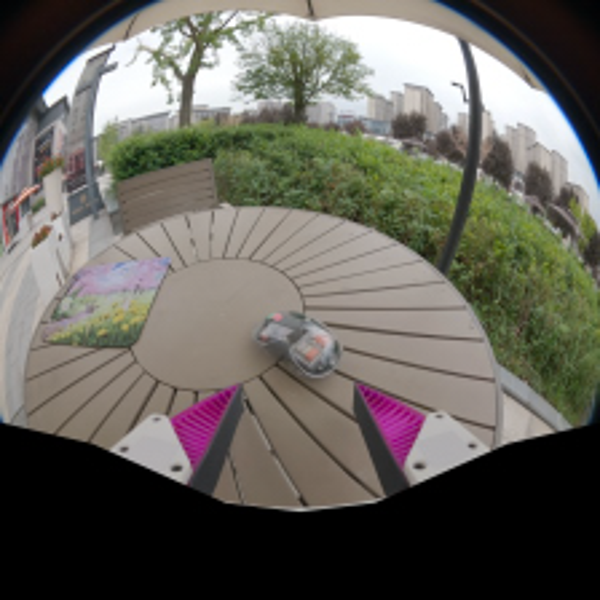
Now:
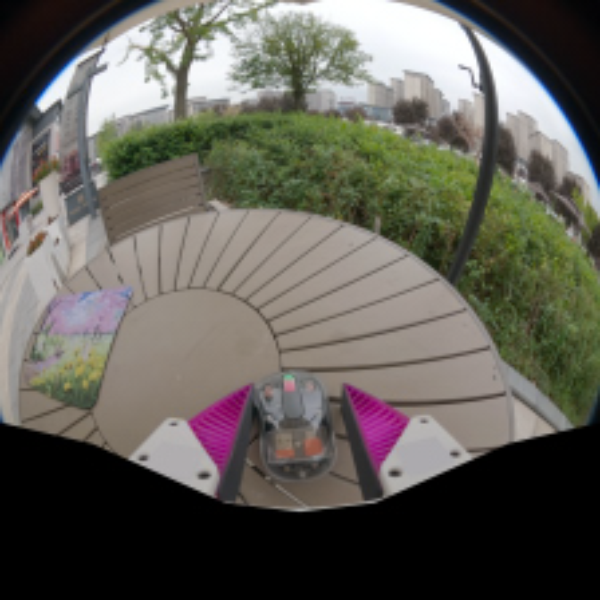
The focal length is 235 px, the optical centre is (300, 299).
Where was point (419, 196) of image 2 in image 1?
[412, 207]
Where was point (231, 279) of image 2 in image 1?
[260, 252]
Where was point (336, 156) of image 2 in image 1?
[335, 168]
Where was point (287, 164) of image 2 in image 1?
[288, 175]
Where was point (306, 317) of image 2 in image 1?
[321, 277]
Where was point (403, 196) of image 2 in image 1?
[397, 207]
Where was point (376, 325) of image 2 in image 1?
[374, 285]
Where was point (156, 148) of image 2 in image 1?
[162, 153]
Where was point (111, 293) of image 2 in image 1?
[148, 261]
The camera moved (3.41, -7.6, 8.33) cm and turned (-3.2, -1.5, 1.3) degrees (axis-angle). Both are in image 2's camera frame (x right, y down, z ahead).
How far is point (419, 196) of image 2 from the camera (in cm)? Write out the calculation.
Match in image 1: (412, 207)
Lens distortion: too large to triangulate
Estimated depth: about 128.9 cm
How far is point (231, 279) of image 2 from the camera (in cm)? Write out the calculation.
Match in image 1: (260, 252)
Lens distortion: small
With the camera's turn undone = (260, 252) rotated by (3.2, 1.5, -1.3) degrees = (265, 239)
Disparity in y = 239 - 279 = -40 px
Pixels from centre = 239 - 299 = -60 px
Depth = (focal length * move down - pixels from centre * move ahead) / disparity = (235 * (-7.6) - (-60) * 8.33) / (-40) = (-1786 - (-499.8)) / (-40) = -1286.2 / (-40) = 32.2 cm
